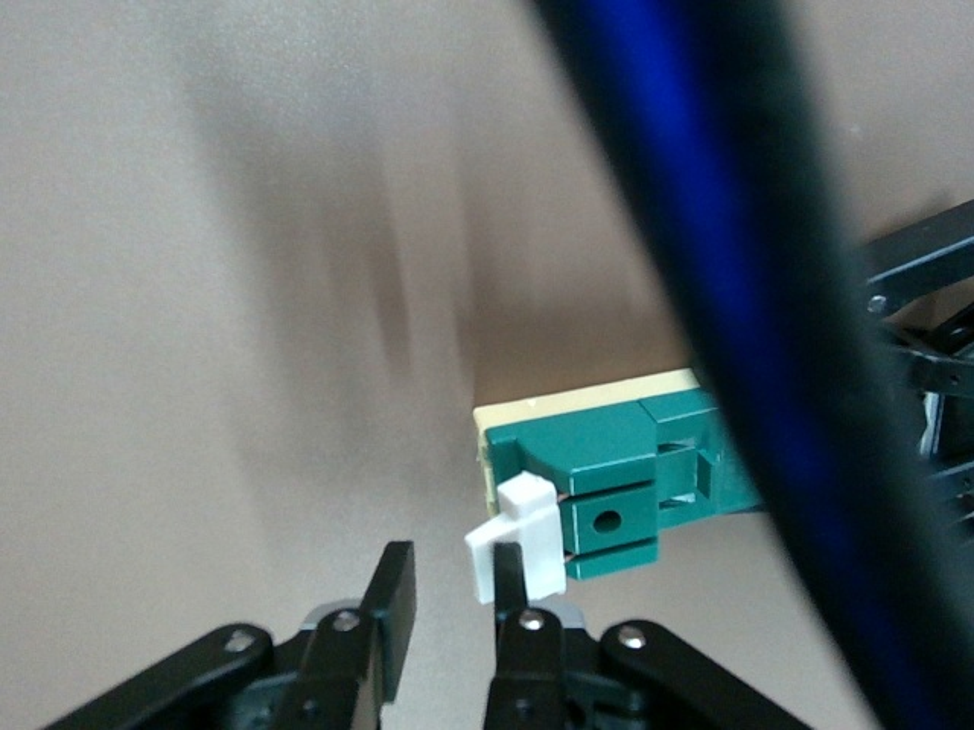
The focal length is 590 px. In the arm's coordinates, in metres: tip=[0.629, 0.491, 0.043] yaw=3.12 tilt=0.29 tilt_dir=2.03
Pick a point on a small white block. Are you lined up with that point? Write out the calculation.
Small white block: pixel (528, 520)
Spot straight below the gripper: (439, 483)
Error right in the picture ≈ 0.022 m
Error up in the picture ≈ 0.017 m, ignoring height (the point only appears below the landing spot because of the viewpoint)
Picture right, in the arm's axes = (cos(yaw), sin(yaw)) = (cos(3.12), sin(3.12)) = (-1.000, 0.022)
Picture up, in the arm's axes = (-sin(yaw), cos(yaw)) = (-0.022, -1.000)
Move = error right * picture right + error up * picture up = 0.022 * (-1.000, 0.022) + 0.017 * (-0.022, -1.000) = (-0.022, -0.017) m
New position = tip + move = (0.629, 0.491) + (-0.022, -0.017) = (0.607, 0.474) m
Length of the move = sqrt((-0.022)^2 + (-0.017)^2) = 0.028 m
Lined up (within 0.02 m)? 0.028 >= 0.02, so no
